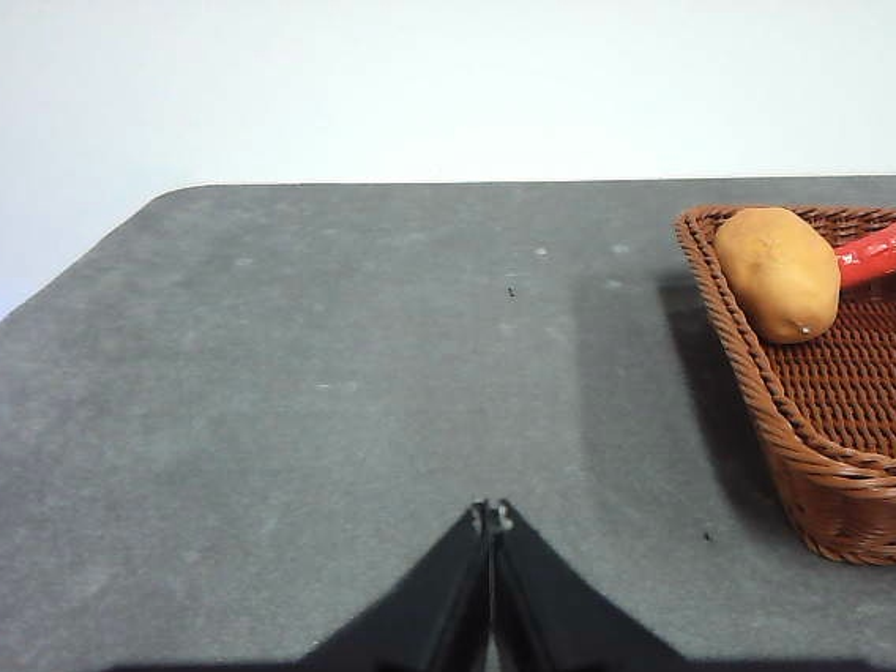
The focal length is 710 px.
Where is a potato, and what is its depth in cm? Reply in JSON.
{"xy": [780, 267], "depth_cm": 38.4}
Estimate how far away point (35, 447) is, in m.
0.35
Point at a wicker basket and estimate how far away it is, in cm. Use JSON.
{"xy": [866, 410], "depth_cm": 35.9}
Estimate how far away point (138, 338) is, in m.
0.45
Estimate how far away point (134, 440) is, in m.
0.36
